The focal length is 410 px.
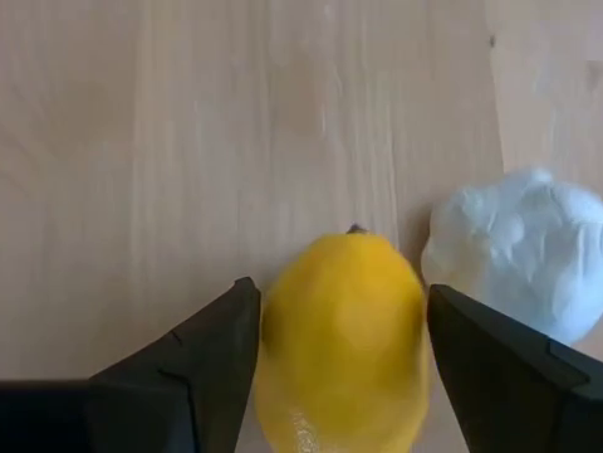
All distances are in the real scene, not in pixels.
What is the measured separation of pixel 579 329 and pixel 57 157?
159mm

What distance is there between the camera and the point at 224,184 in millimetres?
139

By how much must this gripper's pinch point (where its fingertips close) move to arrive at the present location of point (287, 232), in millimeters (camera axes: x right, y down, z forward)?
(-18, -17, 31)

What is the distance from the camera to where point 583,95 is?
17.1cm

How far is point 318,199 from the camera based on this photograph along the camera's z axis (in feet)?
0.472

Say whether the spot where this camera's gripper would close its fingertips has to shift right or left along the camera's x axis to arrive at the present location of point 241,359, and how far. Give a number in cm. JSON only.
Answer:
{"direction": "left", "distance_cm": 2.5}

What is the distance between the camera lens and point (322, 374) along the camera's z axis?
93 millimetres

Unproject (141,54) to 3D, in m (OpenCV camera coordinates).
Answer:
(-0.056, -0.060, 0.142)

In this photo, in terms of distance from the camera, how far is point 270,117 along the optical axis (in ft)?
0.479

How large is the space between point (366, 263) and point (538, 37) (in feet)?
0.476

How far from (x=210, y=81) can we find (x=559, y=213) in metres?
0.118

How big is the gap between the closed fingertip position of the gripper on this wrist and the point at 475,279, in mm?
37

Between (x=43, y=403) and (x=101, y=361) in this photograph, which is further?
(x=101, y=361)

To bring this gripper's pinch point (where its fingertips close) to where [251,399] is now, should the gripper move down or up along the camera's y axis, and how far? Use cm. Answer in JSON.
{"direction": "down", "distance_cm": 3.5}

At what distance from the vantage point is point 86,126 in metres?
0.135

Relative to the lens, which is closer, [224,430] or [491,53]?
[224,430]

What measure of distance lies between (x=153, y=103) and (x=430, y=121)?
102 millimetres

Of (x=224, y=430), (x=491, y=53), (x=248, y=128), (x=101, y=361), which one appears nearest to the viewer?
(x=224, y=430)

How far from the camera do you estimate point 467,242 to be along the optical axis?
120mm

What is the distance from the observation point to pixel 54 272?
0.414 ft

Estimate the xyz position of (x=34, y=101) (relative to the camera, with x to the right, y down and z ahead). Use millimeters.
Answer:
(-87, -41, 134)

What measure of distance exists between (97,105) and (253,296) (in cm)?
9.1

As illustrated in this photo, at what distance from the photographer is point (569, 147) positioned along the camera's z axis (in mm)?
165

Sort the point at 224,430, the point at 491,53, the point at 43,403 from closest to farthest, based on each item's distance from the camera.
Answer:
1. the point at 43,403
2. the point at 224,430
3. the point at 491,53

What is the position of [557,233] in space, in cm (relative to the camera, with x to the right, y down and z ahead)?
(6.7, 0.2, 10.5)
